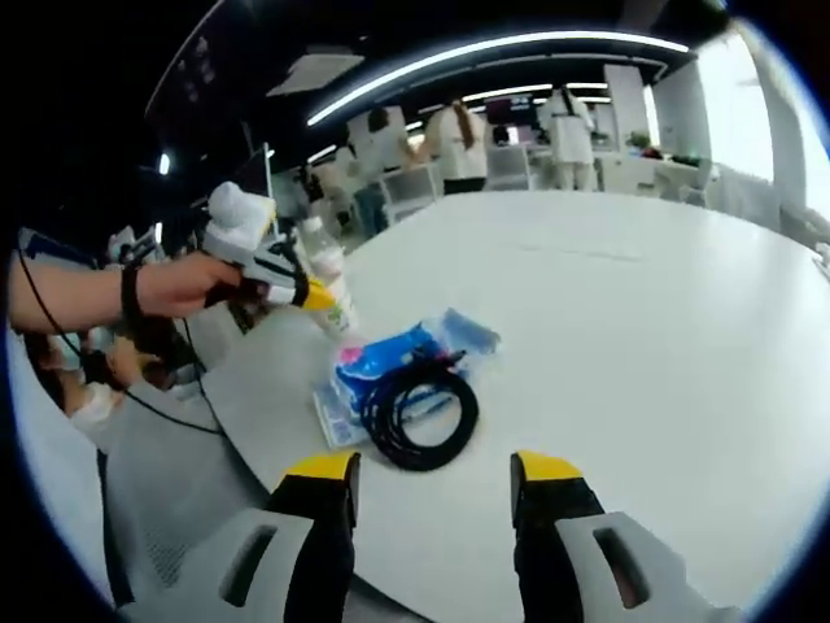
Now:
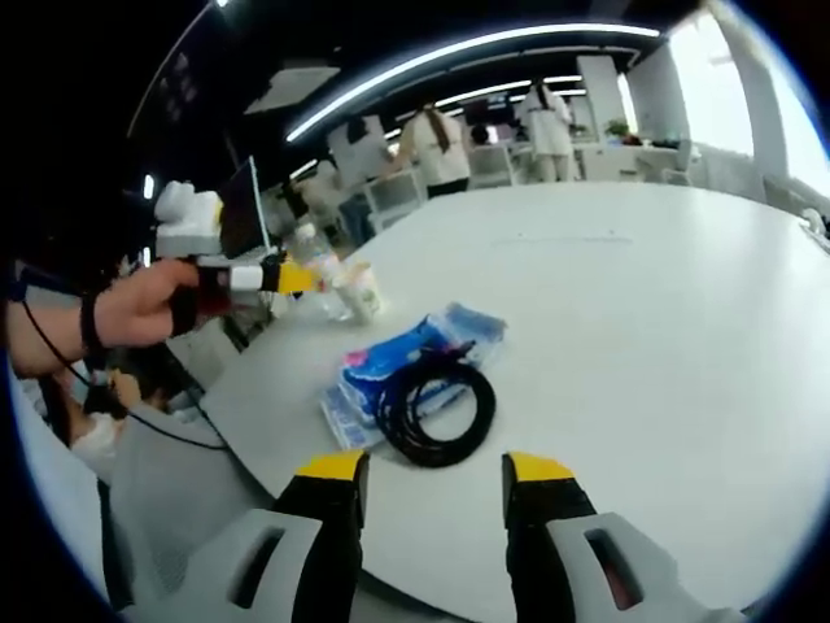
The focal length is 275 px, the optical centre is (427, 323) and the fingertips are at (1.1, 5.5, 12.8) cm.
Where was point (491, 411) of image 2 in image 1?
[474, 421]
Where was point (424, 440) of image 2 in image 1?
[406, 444]
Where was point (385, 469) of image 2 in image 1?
[371, 469]
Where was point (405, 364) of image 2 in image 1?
[397, 366]
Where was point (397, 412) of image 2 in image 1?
[383, 413]
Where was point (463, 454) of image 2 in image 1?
[443, 461]
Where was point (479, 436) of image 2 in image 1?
[460, 444]
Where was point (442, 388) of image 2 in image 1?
[429, 394]
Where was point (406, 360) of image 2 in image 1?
[398, 362]
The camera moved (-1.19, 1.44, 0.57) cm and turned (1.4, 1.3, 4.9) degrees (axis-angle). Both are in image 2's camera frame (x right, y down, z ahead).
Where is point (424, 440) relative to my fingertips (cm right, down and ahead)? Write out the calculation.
Same point in image 1: (406, 444)
Lens distortion: small
Corrected for the turn = (406, 444) rotated by (-1.4, -1.3, -4.9) degrees = (410, 454)
Shift in x = 410 - 424 = -14 px
Pixels from centre = 410 - 427 = -17 px
Depth = (focal length × move right - pixels from centre × move ahead) / shift = (275 × (-1.19) - (-17) × 0.57) / (-14) = (-327.25 - (-9.69)) / (-14) = -317.56 / (-14) = 22.7 cm
Right of the camera ≈ -0.2 cm
Down from the camera ≈ 10.2 cm
Offset = (right, down, depth) - fingertips = (-0.2, 10.2, 22.7) - (1.1, 5.5, 12.8) = (-1.3, 4.7, 9.9) cm
Between the fingers? no
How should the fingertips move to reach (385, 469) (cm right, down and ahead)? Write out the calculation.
Same point in image 1: (371, 469)
Lens distortion: too large to triangulate
Depth by eye ≈ 21.9 cm
Right of the camera ≈ -3.7 cm
Down from the camera ≈ 13.0 cm
Offset = (right, down, depth) - fingertips = (-3.7, 13.0, 21.9) - (1.1, 5.5, 12.8) = (-4.8, 7.5, 9.1) cm
Between the fingers? no
